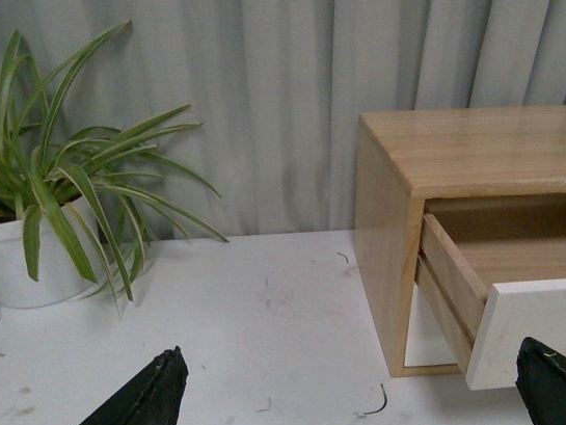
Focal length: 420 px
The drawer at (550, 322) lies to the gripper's right.
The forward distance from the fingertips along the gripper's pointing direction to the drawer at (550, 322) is 9.9 cm.
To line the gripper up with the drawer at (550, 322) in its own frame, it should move 12.8 cm right and 7.5 cm down.
